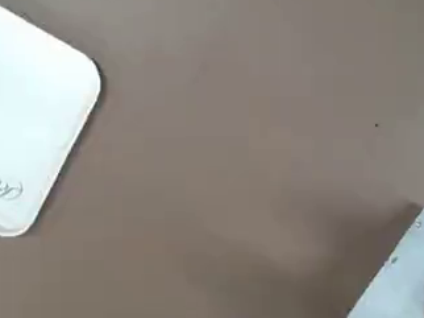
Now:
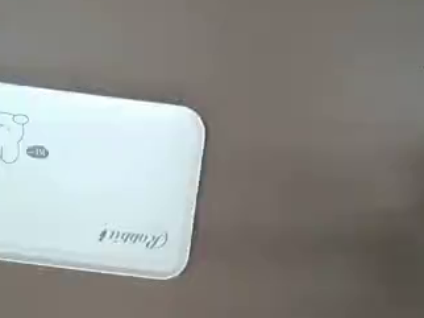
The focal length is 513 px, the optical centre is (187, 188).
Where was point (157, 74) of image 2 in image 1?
[74, 9]
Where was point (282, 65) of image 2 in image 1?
[215, 56]
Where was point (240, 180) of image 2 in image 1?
[121, 164]
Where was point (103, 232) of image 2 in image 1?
out of view
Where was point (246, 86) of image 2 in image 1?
[166, 63]
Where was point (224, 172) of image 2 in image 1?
[107, 148]
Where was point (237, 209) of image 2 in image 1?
[106, 194]
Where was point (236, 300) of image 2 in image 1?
[69, 291]
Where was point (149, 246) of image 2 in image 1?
out of view
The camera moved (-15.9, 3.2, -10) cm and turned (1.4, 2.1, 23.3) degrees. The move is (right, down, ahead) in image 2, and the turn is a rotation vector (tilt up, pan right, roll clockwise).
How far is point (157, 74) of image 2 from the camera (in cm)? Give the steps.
Same point in image 1: (74, 9)
Lens distortion: small
With the camera's turn undone = (74, 9) rotated by (-1.4, -2.1, -23.3) degrees = (-4, 84)
Parallax in x = -4 - 157 = -161 px
Pixels from centre = -4 - 187 = -191 px
Depth = (focal length * move right - pixels from centre * move ahead) / parallax = (513 * (-15.9) - (-191) * (-10)) / (-161) = (-8156.7 - 1910) / (-161) = -10066.7 / (-161) = 62.5 cm
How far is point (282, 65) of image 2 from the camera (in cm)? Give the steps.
Same point in image 1: (215, 56)
Lens distortion: small
With the camera's turn undone = (215, 56) rotated by (-1.4, -2.1, -23.3) degrees = (145, 72)
Parallax in x = 145 - 282 = -137 px
Pixels from centre = 145 - 187 = -42 px
Depth = (focal length * move right - pixels from centre * move ahead) / parallax = (513 * (-15.9) - (-42) * (-10)) / (-137) = (-8156.7 - 420) / (-137) = -8576.7 / (-137) = 62.6 cm
